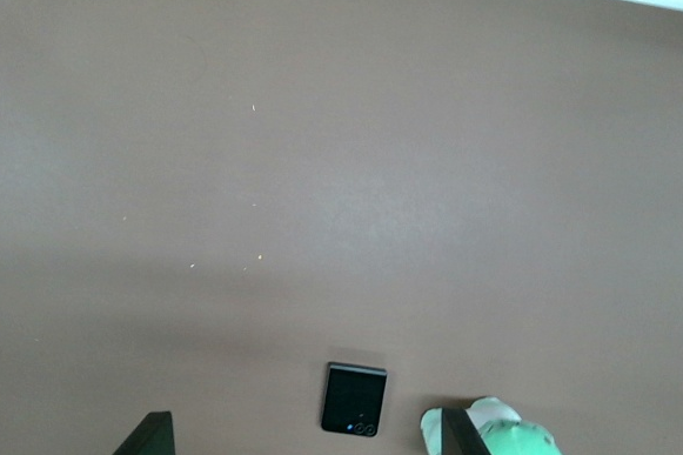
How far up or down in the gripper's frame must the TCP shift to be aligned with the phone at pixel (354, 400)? 0.166 meters down
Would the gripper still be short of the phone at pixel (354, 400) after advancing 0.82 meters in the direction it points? no
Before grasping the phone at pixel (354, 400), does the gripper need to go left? no
